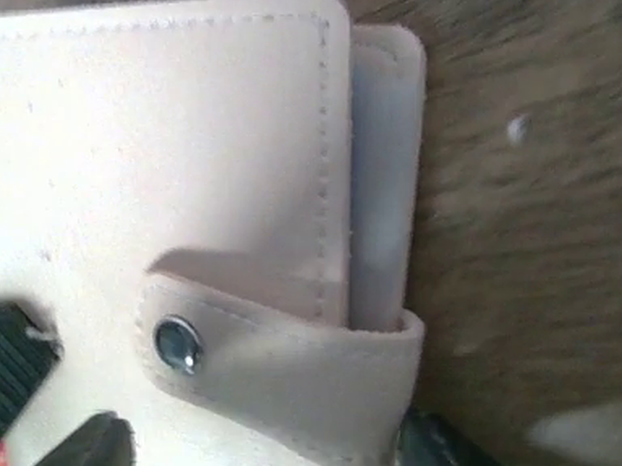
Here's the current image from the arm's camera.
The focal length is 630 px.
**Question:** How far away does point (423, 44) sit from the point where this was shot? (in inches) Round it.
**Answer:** Depth: 3 inches.

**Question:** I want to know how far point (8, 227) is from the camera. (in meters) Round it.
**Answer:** Point (8, 227) sits about 0.11 meters away.

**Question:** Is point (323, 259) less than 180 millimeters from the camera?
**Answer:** yep

